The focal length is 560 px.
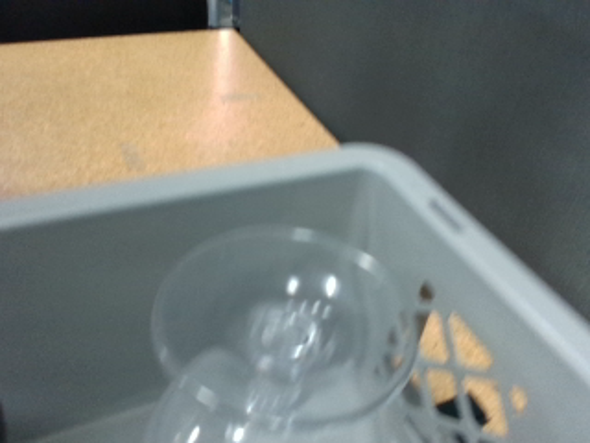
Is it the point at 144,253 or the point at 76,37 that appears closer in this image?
the point at 144,253

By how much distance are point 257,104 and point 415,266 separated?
42.0cm

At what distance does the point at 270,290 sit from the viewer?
0.16m

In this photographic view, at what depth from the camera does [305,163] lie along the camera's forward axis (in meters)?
0.23

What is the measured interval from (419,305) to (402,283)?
1.3cm

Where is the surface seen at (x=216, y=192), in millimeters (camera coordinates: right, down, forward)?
(-34, -11, 215)

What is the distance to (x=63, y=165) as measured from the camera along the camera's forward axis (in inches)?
19.12

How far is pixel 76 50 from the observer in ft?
2.17

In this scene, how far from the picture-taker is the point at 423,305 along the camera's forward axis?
227 mm

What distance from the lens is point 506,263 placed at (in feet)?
0.65

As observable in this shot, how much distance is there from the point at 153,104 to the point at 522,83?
1.230 ft

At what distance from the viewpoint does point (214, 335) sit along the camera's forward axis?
0.15 m

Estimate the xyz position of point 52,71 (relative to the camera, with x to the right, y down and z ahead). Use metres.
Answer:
(-0.273, -0.162, 0.615)

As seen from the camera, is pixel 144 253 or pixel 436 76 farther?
pixel 436 76

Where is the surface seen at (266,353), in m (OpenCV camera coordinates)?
(-0.010, 0.034, 0.144)

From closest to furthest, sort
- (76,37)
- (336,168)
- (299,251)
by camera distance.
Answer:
(299,251), (336,168), (76,37)

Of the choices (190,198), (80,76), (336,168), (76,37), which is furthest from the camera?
(76,37)

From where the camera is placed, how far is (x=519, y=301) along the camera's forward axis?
184mm

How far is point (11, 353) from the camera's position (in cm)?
21.6

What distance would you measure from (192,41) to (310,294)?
2.062 feet

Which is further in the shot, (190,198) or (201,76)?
(201,76)

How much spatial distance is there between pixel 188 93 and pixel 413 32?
275mm

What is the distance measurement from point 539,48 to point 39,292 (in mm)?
294
